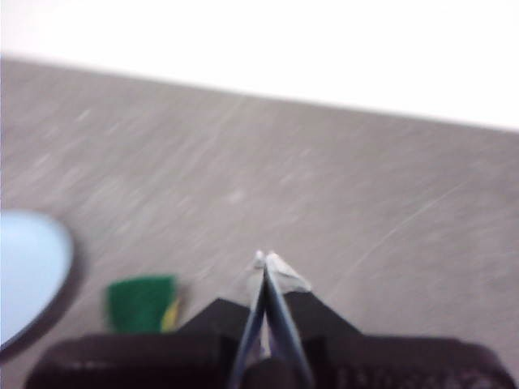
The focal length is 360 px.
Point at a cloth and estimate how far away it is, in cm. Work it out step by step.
Pixel: (143, 304)
Opposite edges: (104, 306), (181, 302)
Size in pixels = √((181 − 104)² + (306 − 302)²) = 77 px
Actual size ≈ 7.8 cm
Depth = focal length × actual size ÷ size in pixels = 360 × 7.8 ÷ 77 = 36.5 cm
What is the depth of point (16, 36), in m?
0.864
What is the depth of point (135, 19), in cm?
76.8
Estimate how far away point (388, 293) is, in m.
0.414
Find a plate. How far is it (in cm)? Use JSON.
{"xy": [28, 271], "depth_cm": 41.1}
